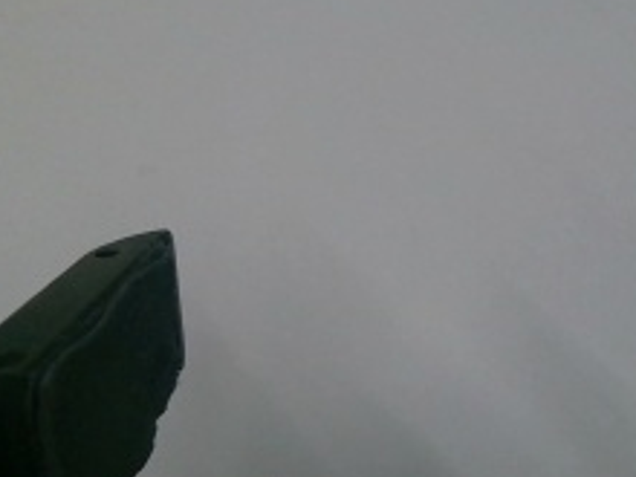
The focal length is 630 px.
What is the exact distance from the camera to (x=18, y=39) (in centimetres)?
19.3

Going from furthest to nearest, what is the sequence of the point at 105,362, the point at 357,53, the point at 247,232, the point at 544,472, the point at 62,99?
the point at 357,53, the point at 62,99, the point at 247,232, the point at 544,472, the point at 105,362

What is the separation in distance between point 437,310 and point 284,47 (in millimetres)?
112

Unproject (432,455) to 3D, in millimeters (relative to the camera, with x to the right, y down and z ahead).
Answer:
(23, 44, 127)

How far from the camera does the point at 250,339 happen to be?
13.9 cm

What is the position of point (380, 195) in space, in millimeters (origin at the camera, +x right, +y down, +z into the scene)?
(18, -12, 174)

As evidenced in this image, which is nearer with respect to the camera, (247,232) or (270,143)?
(247,232)

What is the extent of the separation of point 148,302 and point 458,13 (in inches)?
8.40

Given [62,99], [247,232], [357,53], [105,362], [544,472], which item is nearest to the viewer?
[105,362]

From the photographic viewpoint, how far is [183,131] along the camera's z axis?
178mm

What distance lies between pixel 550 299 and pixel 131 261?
0.373 feet

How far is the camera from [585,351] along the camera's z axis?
149mm

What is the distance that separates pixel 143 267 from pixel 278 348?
0.06m

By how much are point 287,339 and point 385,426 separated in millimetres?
28

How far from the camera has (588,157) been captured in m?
0.20

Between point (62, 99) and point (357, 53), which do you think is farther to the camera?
point (357, 53)

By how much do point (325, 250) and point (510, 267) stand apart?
50 mm

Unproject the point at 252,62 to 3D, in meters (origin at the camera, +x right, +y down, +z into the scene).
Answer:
(-0.020, -0.057, 0.206)

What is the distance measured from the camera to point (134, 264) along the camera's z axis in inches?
3.27

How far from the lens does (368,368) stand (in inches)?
5.43

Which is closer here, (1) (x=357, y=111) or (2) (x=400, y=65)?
(1) (x=357, y=111)

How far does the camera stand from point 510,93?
21.9 centimetres

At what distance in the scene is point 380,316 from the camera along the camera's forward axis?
147mm
